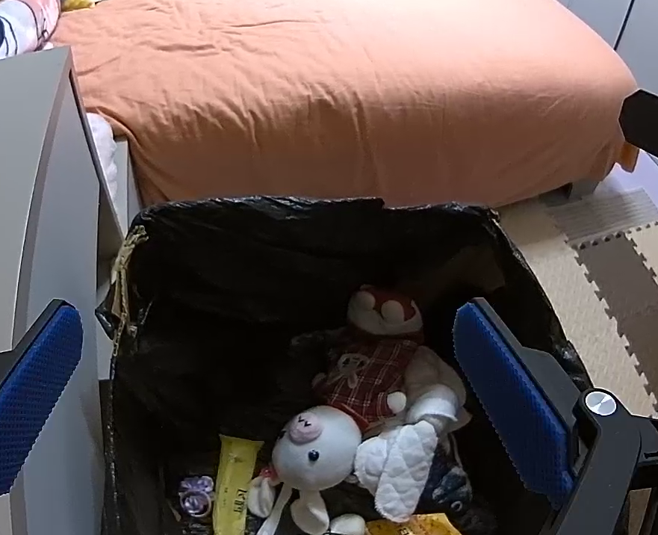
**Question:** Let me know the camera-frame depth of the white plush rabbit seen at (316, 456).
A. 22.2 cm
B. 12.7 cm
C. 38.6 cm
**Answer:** C

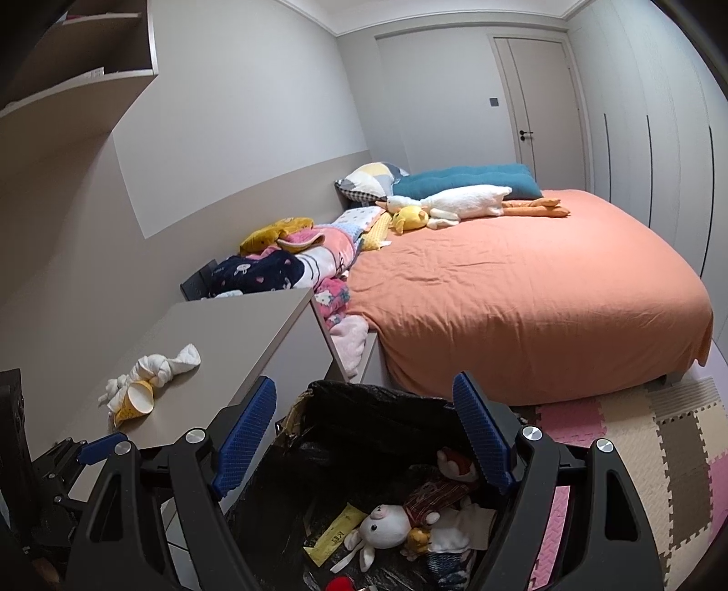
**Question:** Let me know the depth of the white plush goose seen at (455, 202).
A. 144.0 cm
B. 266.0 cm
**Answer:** A

